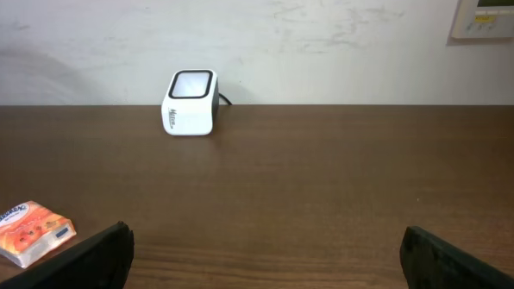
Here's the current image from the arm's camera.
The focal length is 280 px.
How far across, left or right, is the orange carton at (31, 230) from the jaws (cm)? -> 24.3 centimetres left.
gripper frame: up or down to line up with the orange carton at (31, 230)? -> Down.
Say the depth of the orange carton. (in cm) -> About 28.6 centimetres.
